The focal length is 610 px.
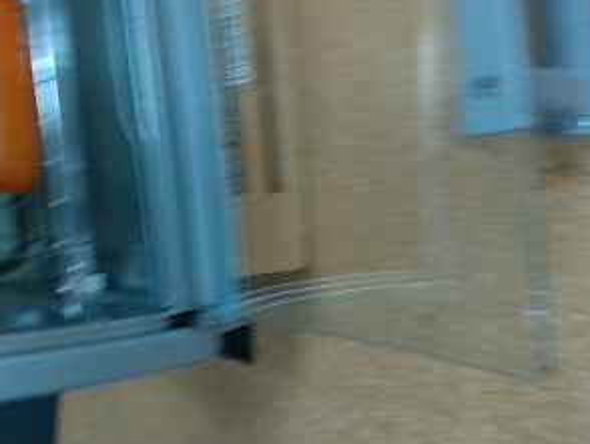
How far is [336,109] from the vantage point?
322mm

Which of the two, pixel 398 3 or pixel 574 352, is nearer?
pixel 574 352

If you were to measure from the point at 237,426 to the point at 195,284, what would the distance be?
0.17 meters

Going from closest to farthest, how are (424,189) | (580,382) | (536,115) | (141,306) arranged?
(536,115), (580,382), (424,189), (141,306)

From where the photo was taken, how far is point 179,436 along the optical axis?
49.5 centimetres

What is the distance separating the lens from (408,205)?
29.0 cm

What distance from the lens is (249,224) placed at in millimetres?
323

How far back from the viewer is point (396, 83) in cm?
28.9

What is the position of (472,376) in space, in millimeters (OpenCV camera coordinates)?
(78, 68, 270)

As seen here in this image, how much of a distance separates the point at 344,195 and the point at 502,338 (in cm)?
10.9

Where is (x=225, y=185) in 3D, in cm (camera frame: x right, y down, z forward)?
(-3.3, -1.7, 29.3)

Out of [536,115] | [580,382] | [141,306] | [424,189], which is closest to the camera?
[536,115]

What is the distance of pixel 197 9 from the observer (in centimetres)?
29.6

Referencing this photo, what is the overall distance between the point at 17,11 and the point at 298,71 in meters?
0.14

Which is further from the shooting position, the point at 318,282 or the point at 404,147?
the point at 318,282

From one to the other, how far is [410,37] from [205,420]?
1.040 ft

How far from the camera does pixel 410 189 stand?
11.34 inches

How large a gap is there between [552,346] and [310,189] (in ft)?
0.51

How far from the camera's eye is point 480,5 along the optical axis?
0.597 ft

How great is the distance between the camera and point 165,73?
0.30m

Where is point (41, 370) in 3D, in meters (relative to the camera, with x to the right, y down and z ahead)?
(-0.106, 0.062, 0.260)

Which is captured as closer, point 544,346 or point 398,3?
point 544,346

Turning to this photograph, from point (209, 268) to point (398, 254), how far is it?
9.2 cm
